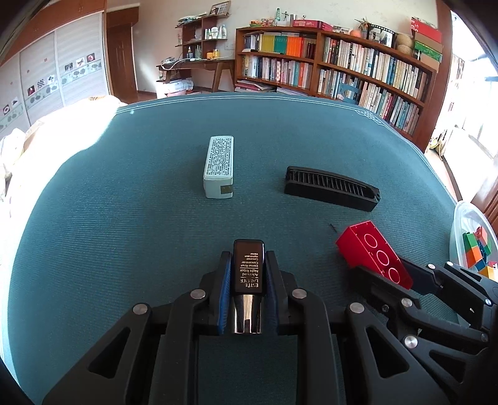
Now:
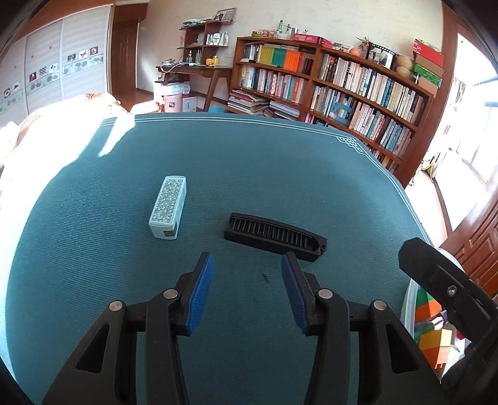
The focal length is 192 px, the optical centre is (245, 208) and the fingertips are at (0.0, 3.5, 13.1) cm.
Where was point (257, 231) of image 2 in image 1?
[317, 181]
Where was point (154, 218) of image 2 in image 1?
[210, 172]
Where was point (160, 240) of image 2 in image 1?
[214, 200]
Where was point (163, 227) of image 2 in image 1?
[221, 180]
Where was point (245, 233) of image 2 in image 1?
[306, 183]
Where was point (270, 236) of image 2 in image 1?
[330, 186]
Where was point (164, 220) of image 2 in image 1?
[222, 173]
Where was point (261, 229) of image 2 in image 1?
[320, 180]
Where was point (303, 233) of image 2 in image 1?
[358, 183]
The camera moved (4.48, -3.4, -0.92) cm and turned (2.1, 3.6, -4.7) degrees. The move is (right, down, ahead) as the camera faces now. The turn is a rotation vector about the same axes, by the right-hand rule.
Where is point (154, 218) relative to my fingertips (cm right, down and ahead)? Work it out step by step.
In image 1: (210, 172)
Lens distortion: too large to triangulate
Depth ≈ 15.4 cm
Right of the camera ≈ -8.0 cm
Down from the camera ≈ 0.9 cm
From the fingertips = (right, down, depth) − fingertips = (-8.0, 0.9, 15.4) − (0.0, 3.5, 13.1) = (-8.0, -2.6, 2.3) cm
Between the fingers? no
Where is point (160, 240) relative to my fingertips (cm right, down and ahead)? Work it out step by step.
In image 1: (214, 200)
Lens distortion: too large to triangulate
Depth ≈ 16.6 cm
Right of the camera ≈ -8.0 cm
Down from the camera ≈ 3.1 cm
From the fingertips = (right, down, depth) − fingertips = (-8.0, 3.1, 16.6) − (0.0, 3.5, 13.1) = (-8.0, -0.4, 3.5) cm
Between the fingers? no
